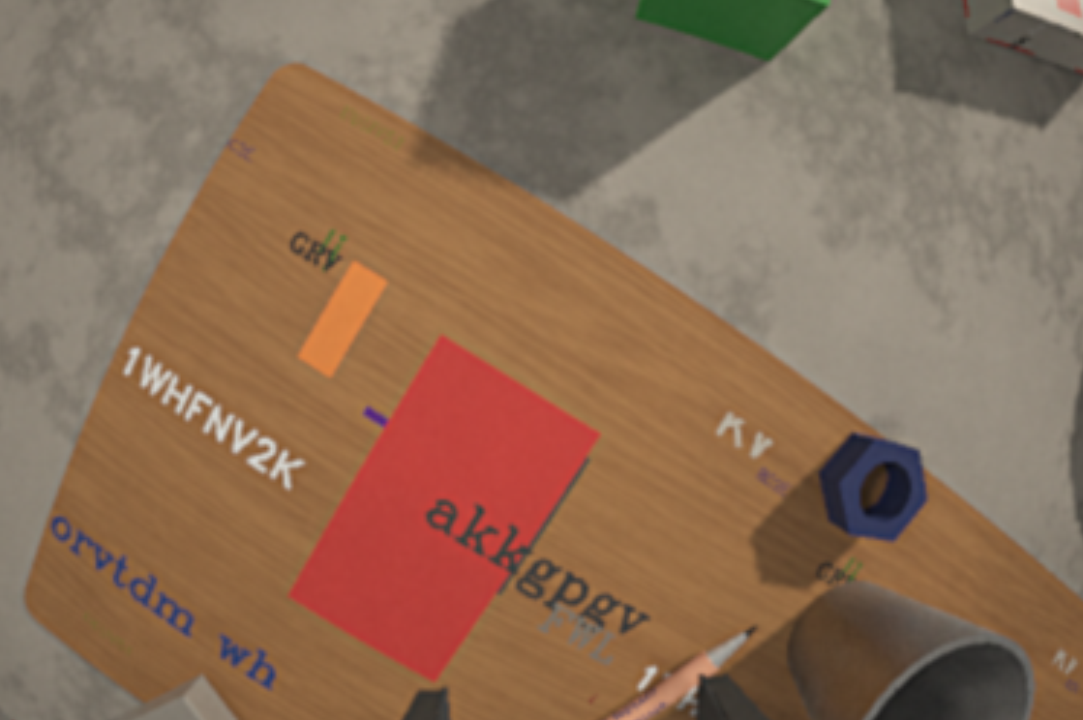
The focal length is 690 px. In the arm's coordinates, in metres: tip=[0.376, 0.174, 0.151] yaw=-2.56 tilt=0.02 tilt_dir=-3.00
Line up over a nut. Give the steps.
Nut: pixel (895, 492)
Going straight down, the gripper lands at: (549, 561)
Offset right in the picture ≈ 0.143 m
Offset up in the picture ≈ 0.020 m
Picture right, in the arm's axes = (cos(yaw), sin(yaw)) = (cos(-2.56), sin(-2.56)) = (-0.836, -0.549)
Picture up, in the arm's axes = (-sin(yaw), cos(yaw)) = (0.549, -0.836)
Move = offset right * picture right + offset up * picture up = 0.143 * (-0.836, -0.549) + 0.020 * (0.549, -0.836) = (-0.109, -0.095) m
New position = tip + move = (0.376, 0.174) + (-0.109, -0.095) = (0.267, 0.079) m
Length of the move = sqrt((-0.109)^2 + (-0.095)^2) = 0.145 m
Lined up before moving (within 0.02 m)? 0.145 >= 0.02, so no
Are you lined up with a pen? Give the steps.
Pen: pixel (663, 695)
Going straight down, the gripper lands at: (549, 561)
Offset right in the picture ≈ 0.045 m
Offset up in the picture ≈ -0.059 m
Picture right, in the arm's axes = (cos(yaw), sin(yaw)) = (cos(-2.56), sin(-2.56)) = (-0.836, -0.549)
Picture up, in the arm's axes = (-sin(yaw), cos(yaw)) = (0.549, -0.836)
Move = offset right * picture right + offset up * picture up = 0.045 * (-0.836, -0.549) + (-0.059) * (0.549, -0.836) = (-0.070, 0.025) m
New position = tip + move = (0.376, 0.174) + (-0.070, 0.025) = (0.306, 0.199) m
Length of the move = sqrt((-0.070)^2 + 0.025^2) = 0.074 m
Lined up (within 0.02 m)? 0.074 >= 0.02, so no
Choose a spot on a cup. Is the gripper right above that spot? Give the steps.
Cup: pixel (924, 718)
Going straight down, the gripper lands at: (549, 561)
Offset right in the picture ≈ 0.151 m
Offset up in the picture ≈ -0.072 m
Picture right, in the arm's axes = (cos(yaw), sin(yaw)) = (cos(-2.56), sin(-2.56)) = (-0.836, -0.549)
Picture up, in the arm's axes = (-sin(yaw), cos(yaw)) = (0.549, -0.836)
Move = offset right * picture right + offset up * picture up = 0.151 * (-0.836, -0.549) + (-0.072) * (0.549, -0.836) = (-0.166, -0.023) m
New position = tip + move = (0.376, 0.174) + (-0.166, -0.023) = (0.210, 0.151) m
Length of the move = sqrt((-0.166)^2 + (-0.023)^2) = 0.168 m
Lined up (within 0.02 m)? 0.168 >= 0.02, so no
